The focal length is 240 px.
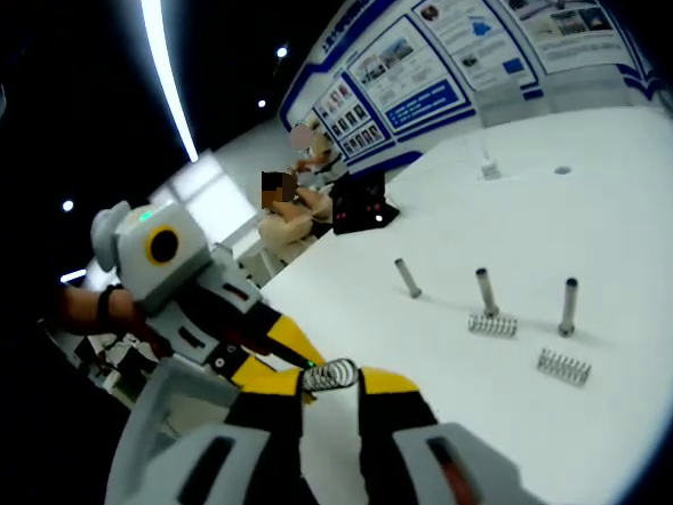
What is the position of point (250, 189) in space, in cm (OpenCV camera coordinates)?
(-163.7, -122.3, 428.8)

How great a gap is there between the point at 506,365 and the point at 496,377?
0.047 feet

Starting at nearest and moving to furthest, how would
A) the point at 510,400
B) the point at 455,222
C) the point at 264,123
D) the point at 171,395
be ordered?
the point at 510,400 → the point at 171,395 → the point at 455,222 → the point at 264,123

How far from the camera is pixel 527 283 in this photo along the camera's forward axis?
0.196m

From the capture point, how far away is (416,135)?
95.10 inches

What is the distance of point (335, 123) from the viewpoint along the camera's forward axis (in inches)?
129.76

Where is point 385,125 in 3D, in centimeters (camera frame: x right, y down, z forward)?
(61.4, -158.2, 263.9)

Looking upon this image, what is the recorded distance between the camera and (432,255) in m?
0.355

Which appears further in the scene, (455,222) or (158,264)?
(455,222)

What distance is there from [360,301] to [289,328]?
9.34 inches

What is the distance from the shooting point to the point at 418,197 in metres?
0.603

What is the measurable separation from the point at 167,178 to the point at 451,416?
5.041 meters

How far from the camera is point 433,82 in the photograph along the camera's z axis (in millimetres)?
1735

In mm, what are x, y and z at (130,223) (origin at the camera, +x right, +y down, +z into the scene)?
(-135, -20, 114)

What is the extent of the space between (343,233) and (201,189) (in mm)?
4256

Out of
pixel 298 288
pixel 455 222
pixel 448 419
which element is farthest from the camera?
pixel 298 288

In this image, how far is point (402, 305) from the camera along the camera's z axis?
30.3 cm

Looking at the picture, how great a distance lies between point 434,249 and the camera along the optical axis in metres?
0.363

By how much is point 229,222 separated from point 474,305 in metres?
4.527

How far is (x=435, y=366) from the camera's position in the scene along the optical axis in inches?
7.77

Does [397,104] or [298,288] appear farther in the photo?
[397,104]

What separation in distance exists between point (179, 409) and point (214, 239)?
4.403 meters

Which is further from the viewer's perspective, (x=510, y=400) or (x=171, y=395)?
(x=171, y=395)
